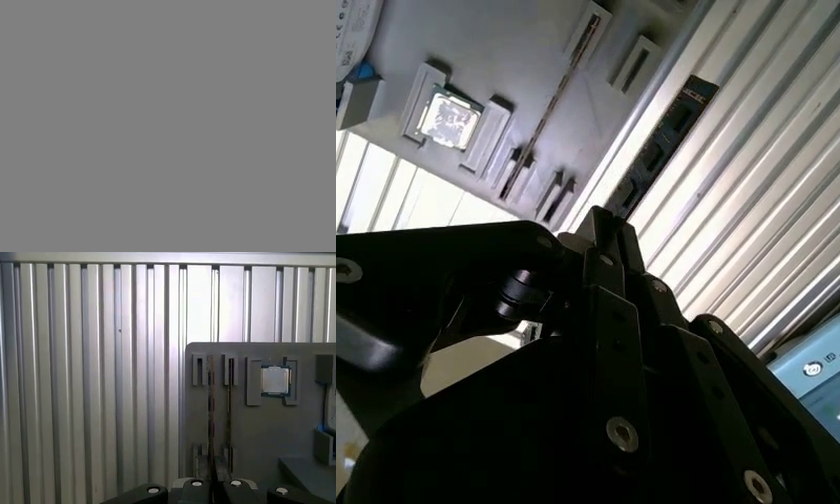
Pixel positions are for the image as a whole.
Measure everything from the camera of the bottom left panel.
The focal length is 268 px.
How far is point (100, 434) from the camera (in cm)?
32.9
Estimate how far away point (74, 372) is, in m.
0.323
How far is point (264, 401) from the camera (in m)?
0.325
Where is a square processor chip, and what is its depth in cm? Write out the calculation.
Position in the image: (276, 380)
Edges: (275, 366), (275, 395)
Size in pixels = 395 − 366 = 29 px
True size ≈ 3.4 cm
Depth = focal length × true size / size in pixels = 268 × 3.4 / 29 = 31.4 cm
